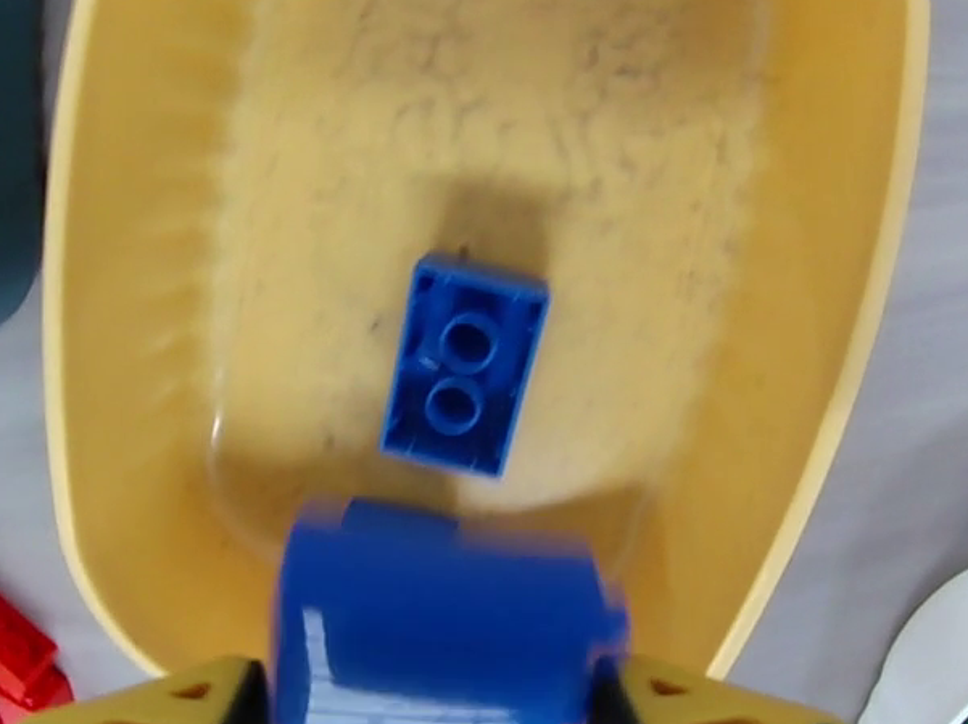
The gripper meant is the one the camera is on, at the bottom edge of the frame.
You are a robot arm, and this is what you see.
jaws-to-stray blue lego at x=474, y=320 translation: right by 5 millimetres; up by 22 millimetres; forward by 80 millimetres
